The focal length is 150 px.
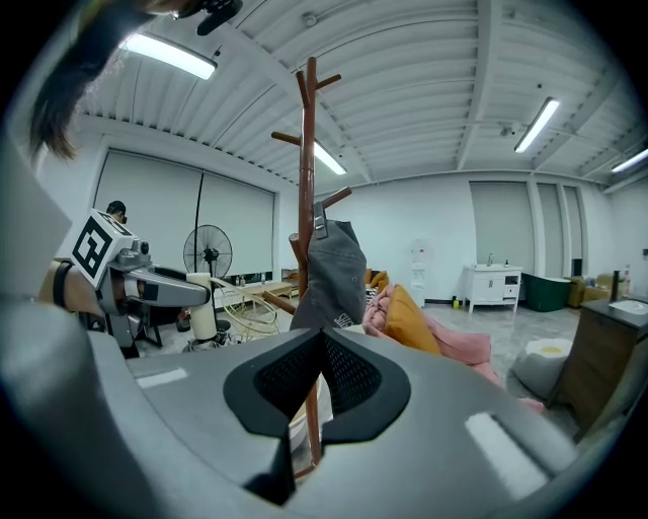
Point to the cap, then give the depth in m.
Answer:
[333,275], 0.234 m

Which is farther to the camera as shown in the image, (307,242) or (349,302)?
(307,242)

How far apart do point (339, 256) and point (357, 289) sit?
0.059 m

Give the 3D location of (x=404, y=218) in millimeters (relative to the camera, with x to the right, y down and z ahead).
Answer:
(1646, -730, 2930)

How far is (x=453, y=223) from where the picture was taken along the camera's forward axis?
2420 mm

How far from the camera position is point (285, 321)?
6.799 feet

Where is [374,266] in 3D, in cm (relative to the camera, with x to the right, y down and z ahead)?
(107.0, 27.0, 324.5)

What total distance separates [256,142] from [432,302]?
439.3 cm

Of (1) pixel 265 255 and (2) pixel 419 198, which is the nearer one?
(2) pixel 419 198

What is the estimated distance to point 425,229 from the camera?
2.699 meters

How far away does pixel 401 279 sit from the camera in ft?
9.573

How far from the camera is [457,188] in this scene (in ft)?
7.727

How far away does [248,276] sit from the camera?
3.154 metres

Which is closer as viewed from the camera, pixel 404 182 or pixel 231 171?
pixel 231 171

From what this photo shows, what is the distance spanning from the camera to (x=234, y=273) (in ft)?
9.529

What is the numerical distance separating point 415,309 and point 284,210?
141.65 inches

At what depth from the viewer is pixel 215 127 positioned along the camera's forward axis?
1649 mm

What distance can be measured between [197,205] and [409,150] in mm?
3954
